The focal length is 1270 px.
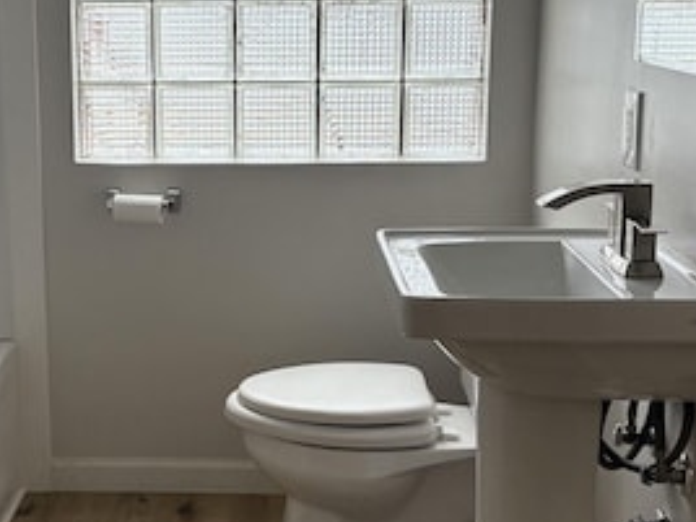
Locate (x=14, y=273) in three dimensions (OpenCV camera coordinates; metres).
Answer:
(-0.86, 0.03, 3.22)

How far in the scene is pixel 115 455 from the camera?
11.1 feet

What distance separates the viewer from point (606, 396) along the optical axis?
1.94m

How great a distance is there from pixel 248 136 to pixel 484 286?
42.2 inches

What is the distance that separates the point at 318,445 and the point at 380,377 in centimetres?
28

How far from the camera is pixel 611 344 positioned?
6.11 feet

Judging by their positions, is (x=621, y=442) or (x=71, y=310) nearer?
(x=621, y=442)

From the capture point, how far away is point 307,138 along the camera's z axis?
3.25m

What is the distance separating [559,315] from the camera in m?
1.84

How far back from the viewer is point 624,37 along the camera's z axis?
94.9 inches

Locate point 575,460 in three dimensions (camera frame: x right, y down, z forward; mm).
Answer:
(349, 310, 2038)

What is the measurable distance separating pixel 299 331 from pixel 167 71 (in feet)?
2.46

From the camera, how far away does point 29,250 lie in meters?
3.20

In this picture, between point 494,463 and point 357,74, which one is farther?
point 357,74

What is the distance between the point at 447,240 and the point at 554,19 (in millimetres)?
850

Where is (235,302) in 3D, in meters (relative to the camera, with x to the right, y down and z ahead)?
(-0.29, 0.11, 3.28)

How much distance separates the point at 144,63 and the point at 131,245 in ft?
1.53

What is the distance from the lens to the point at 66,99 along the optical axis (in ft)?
10.3

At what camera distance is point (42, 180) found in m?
3.17

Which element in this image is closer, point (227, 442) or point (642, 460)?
point (642, 460)

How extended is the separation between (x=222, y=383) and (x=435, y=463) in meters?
0.75
